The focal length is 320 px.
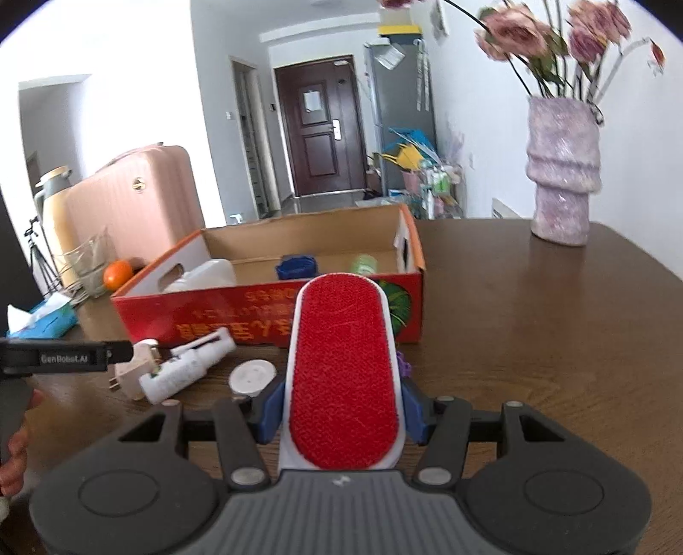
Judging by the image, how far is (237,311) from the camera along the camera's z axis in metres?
0.272

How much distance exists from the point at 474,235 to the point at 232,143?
312.4cm

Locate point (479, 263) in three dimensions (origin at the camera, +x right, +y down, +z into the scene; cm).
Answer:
(18.2, -6.0, 39.4)

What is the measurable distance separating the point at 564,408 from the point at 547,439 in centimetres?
16.3

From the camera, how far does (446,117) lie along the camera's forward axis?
2.004m

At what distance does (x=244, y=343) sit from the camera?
0.295 meters

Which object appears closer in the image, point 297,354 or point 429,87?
point 297,354

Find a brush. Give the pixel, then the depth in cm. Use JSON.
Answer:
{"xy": [346, 376], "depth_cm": 12.8}

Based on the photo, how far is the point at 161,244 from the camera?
52.1 centimetres

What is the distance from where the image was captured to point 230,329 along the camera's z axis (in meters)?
0.286

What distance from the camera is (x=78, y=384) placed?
0.898 ft

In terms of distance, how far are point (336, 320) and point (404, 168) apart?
2679mm

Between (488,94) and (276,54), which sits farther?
(276,54)

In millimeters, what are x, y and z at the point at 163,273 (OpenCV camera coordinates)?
(-243, -48, 380)

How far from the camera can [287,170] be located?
4.467m

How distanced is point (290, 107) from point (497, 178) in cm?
391.2

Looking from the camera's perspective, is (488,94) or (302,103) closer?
(488,94)

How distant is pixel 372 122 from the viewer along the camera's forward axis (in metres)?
3.995
